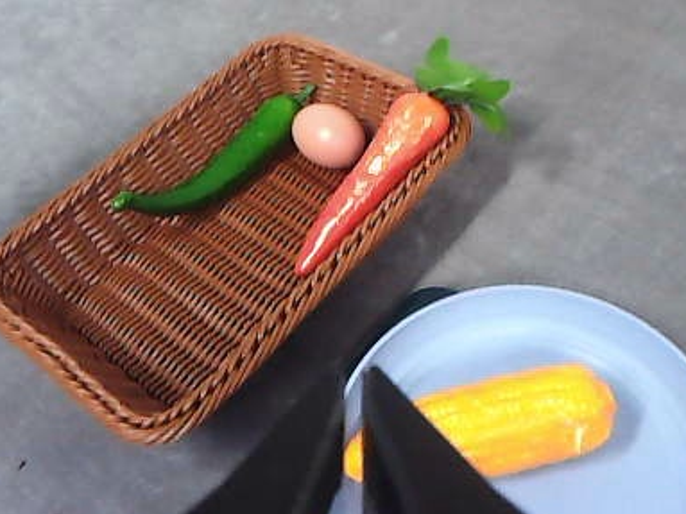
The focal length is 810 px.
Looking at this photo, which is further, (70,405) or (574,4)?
(574,4)

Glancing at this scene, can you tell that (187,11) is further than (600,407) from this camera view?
Yes

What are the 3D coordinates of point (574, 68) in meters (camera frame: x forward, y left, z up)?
(0.620, -0.180, 0.147)

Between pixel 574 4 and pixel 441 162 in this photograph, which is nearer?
pixel 441 162

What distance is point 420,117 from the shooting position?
1.616 feet

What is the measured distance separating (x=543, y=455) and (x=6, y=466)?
0.996ft

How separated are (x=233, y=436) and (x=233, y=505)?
39.9 cm

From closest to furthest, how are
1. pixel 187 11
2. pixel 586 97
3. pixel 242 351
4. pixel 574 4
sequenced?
pixel 242 351
pixel 586 97
pixel 574 4
pixel 187 11

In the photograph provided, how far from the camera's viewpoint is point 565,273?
1.661 feet

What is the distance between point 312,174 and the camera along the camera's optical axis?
0.571 m

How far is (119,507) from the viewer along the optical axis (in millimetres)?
455

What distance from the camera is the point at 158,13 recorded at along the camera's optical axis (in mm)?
756

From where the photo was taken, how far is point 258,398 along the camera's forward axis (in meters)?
0.483

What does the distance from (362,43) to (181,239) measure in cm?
24.8

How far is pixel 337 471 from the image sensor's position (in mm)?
102

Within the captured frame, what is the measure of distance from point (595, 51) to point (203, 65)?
32.8cm

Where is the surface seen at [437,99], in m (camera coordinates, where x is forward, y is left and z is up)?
(0.500, -0.060, 0.099)

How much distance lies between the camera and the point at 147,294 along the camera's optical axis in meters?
0.529

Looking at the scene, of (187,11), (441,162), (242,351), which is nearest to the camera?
(242,351)

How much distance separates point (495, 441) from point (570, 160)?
24.5 cm

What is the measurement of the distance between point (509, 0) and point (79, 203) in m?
0.402

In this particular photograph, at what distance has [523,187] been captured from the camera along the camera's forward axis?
0.554 m

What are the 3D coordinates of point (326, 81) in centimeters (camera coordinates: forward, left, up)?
(58.1, 1.2, 12.8)
